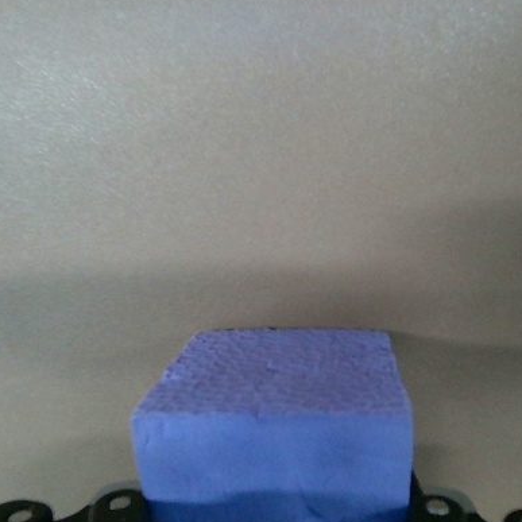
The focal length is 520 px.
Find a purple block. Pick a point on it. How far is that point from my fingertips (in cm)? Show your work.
Where the fingertips would meet: pixel (291, 474), depth ≈ 16.4 cm
Purple block: pixel (273, 433), depth ≈ 11.2 cm
Ahead = object depth − fingertip depth = 11.2 − 16.4 = -5.2 cm
Right of the fingertips ≈ -0.1 cm
Down from the fingertips ≈ -2.9 cm
Total distance = √(ahead² + right² + down²) = √((-5.2)² + (-0.1)² + (-2.9)²) = 6.0 cm
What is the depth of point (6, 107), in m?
0.15
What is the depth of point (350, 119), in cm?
14.7
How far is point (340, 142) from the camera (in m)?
0.15
